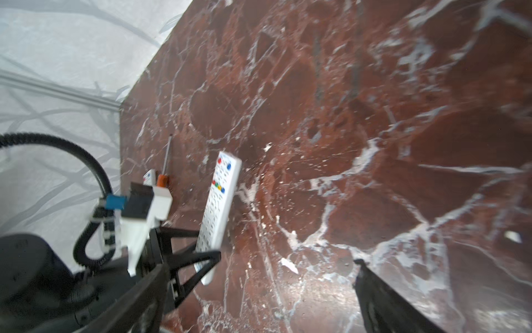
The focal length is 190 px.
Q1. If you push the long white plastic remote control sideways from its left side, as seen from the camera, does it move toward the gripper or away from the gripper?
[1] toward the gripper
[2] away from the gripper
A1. [1] toward the gripper

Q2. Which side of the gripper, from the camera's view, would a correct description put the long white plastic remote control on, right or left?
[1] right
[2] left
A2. [2] left

